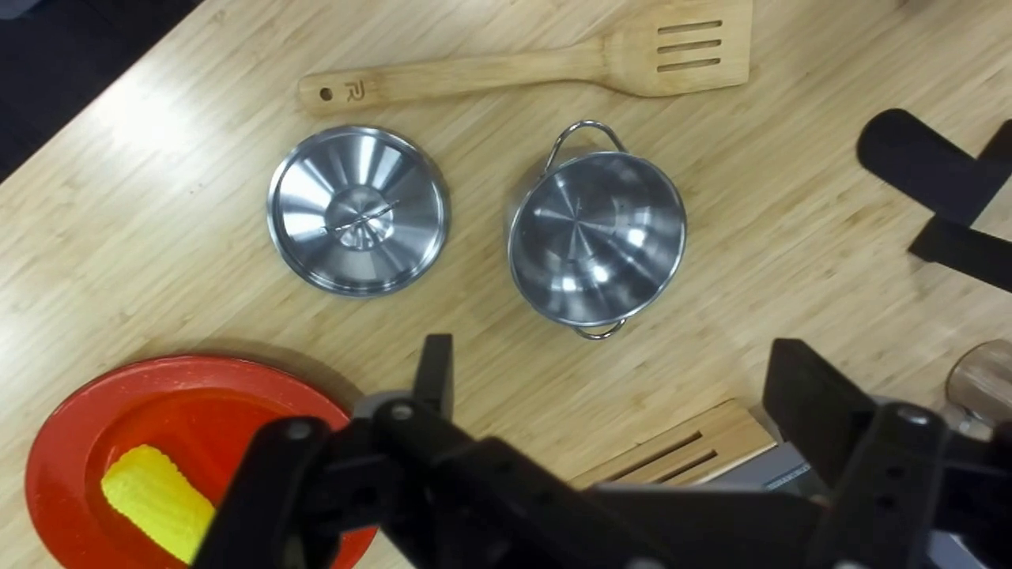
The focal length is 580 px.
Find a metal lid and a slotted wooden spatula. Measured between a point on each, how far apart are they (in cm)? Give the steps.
Metal lid: at (308, 209), depth ≈ 38.3 cm
Slotted wooden spatula: at (490, 72), depth ≈ 36.4 cm
Offset across the image ≈ 14.6 cm
Depth offset = 38.3 - 36.4 = 1.9 cm
Total distance = sqrt(offset across the image^2 + depth offset^2) = sqrt(14.6^2 + 1.9^2) = 14.7 cm
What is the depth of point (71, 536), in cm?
44.5
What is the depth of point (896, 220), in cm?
47.2
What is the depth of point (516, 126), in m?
0.391
